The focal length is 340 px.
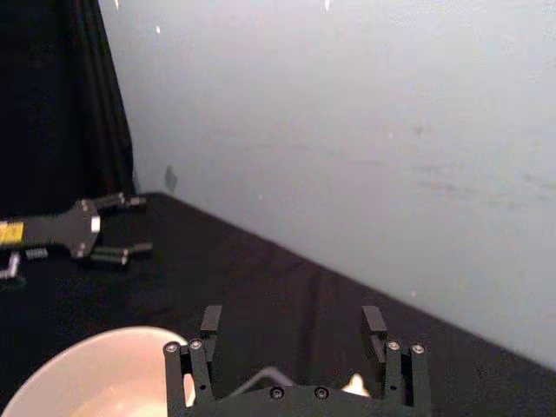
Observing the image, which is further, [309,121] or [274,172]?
[274,172]

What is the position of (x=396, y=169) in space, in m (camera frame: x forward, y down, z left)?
(0.404, -0.046, -0.143)

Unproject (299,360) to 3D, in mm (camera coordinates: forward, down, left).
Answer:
(353, 158, -24)

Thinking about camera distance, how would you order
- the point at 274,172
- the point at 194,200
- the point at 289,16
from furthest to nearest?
the point at 194,200 → the point at 274,172 → the point at 289,16

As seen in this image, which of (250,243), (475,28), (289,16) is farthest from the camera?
(250,243)

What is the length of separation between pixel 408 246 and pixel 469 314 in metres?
0.099

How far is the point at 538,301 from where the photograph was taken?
33.3 cm

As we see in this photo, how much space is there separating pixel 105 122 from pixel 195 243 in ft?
1.690

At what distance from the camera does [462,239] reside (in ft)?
1.213

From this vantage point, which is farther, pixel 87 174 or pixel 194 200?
pixel 87 174

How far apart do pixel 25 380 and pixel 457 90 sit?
0.519 m

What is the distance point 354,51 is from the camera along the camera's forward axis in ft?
1.311

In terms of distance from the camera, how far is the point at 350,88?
416mm

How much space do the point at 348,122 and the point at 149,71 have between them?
53.6 cm

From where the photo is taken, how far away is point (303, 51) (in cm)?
45.1

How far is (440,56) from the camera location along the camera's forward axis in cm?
33.5

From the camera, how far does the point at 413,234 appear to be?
412mm

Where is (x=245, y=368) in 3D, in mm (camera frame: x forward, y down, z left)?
(347, 163, 31)

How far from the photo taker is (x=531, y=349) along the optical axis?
13.77 inches

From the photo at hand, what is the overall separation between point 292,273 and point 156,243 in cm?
26.7

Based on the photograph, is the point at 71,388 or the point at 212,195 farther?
the point at 212,195

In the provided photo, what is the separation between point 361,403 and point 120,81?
985 mm

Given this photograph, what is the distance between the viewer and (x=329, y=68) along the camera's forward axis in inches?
16.89
